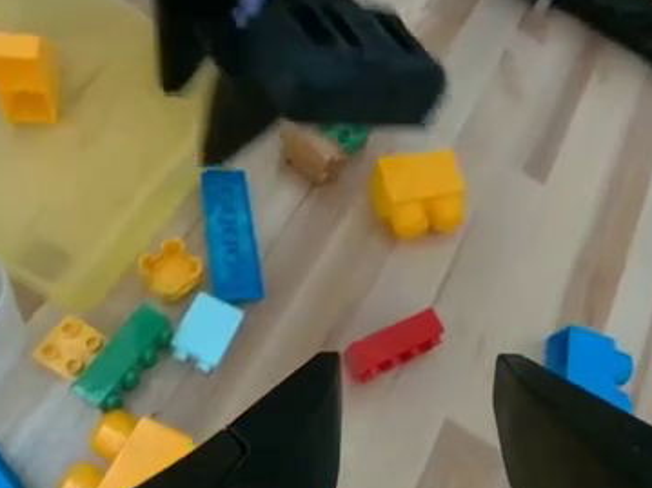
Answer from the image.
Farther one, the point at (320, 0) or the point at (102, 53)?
the point at (102, 53)

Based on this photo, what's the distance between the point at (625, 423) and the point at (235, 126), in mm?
roughly 187 mm

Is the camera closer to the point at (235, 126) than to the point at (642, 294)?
yes

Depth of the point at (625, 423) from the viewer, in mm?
roughly 71 mm

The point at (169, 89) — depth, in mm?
roughly 278 mm

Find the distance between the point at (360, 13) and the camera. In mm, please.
roughly 175 mm

